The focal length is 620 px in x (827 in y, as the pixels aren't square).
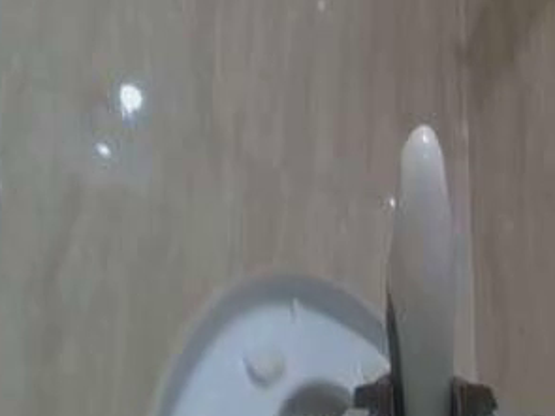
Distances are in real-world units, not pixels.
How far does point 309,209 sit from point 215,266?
176 millimetres

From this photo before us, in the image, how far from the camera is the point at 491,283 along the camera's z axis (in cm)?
107.4

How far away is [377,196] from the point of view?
106.5cm

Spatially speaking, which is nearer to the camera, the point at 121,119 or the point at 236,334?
the point at 236,334

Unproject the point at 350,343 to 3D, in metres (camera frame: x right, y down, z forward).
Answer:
(0.079, 0.108, 0.644)

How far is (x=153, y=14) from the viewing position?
953mm

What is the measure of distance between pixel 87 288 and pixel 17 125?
0.567 ft

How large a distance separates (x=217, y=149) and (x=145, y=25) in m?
0.17

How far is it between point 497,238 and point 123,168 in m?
0.65

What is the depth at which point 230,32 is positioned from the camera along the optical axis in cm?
100.7

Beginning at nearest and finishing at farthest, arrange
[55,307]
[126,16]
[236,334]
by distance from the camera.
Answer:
[236,334] < [55,307] < [126,16]

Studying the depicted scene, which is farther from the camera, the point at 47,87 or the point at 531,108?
the point at 531,108

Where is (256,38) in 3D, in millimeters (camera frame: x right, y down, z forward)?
(-27, -206, 1027)

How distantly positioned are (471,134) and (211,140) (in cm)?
54.6

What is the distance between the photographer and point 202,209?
0.91 meters

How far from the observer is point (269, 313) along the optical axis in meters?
0.62

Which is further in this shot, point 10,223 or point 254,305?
point 10,223

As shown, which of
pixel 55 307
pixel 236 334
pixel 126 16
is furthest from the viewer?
pixel 126 16

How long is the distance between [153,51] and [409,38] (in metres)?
0.51

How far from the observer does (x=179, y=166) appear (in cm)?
91.0

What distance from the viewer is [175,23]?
96.5cm

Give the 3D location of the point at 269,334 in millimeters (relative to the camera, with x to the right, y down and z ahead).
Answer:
(-4, 92, 605)

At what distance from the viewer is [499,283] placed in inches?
41.69
